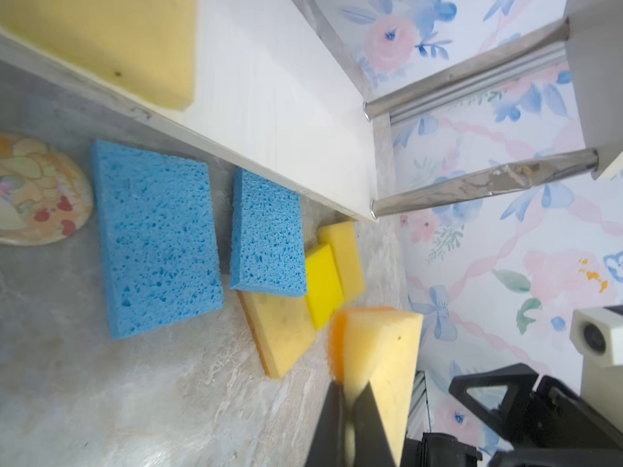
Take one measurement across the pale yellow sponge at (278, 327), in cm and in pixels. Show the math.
Physical span ≈ 6.8 cm
Edges: (253, 336), (310, 317)
Span in the image = √((310 - 253)² + (336 - 317)²) = 60 px
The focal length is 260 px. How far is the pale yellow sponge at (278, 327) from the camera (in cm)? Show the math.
Depth = focal length · physical span / span in the image = 260 · 6.8 / 60 = 29.5 cm
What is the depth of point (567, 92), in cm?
64.8
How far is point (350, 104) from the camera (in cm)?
39.2
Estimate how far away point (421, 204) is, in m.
0.380
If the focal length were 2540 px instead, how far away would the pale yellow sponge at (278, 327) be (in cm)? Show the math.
Depth = focal length · physical span / span in the image = 2540 · 6.8 / 60 = 287.9 cm
